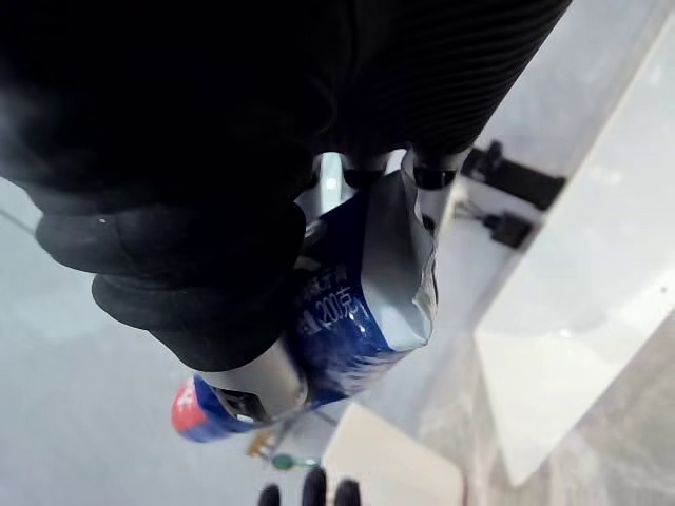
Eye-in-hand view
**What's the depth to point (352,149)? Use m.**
0.100 m

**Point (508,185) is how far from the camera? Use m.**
0.472 m

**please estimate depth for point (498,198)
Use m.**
0.511 m

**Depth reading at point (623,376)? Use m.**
0.165 m

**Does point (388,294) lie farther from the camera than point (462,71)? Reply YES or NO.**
YES

